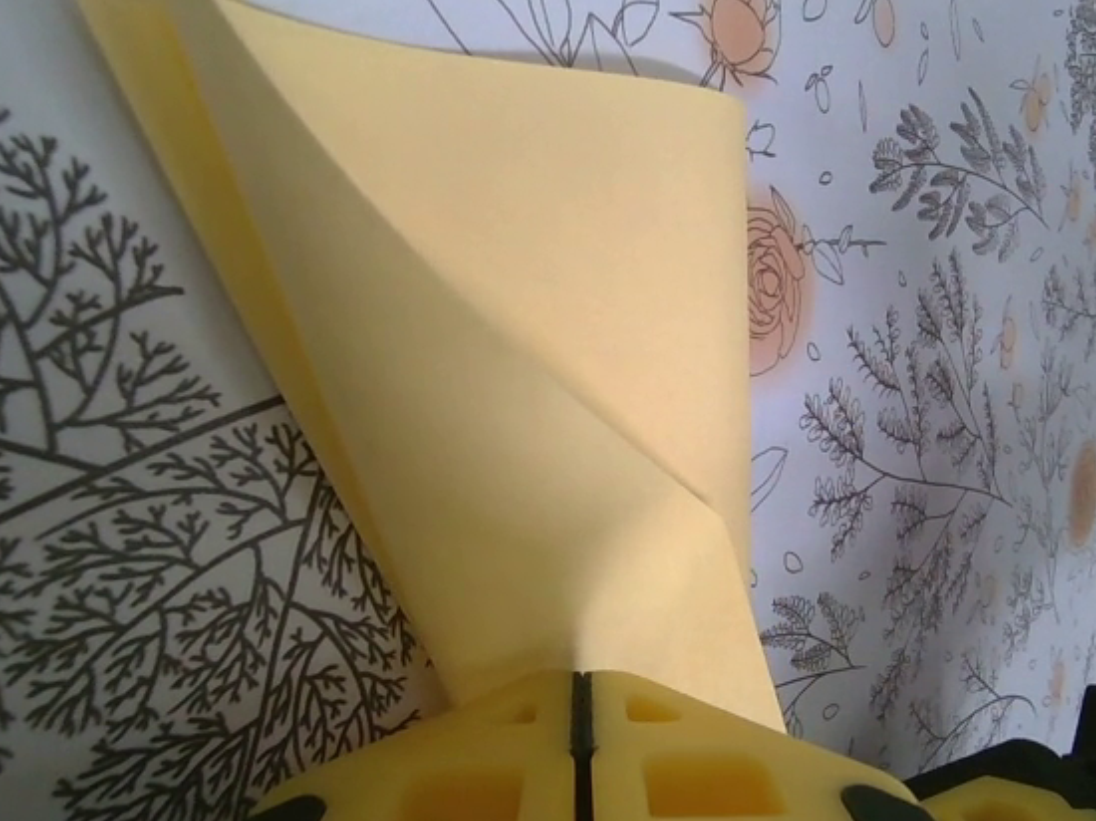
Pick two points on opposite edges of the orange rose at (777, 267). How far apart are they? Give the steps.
True span ≈ 2.8 cm
Endpoints: (777, 192), (777, 365)
Apparent span = 365 - 192 = 173 px
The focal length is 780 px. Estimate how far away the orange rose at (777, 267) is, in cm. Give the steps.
Distance from the camera = focal length · true span / apparent span = 780 · 2.8 / 173 = 12.6 cm
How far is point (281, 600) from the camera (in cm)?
7.2
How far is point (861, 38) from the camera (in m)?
0.14
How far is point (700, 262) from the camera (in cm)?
10.8
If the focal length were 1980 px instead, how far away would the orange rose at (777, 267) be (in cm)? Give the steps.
Distance from the camera = focal length · true span / apparent span = 1980 · 2.8 / 173 = 32.0 cm
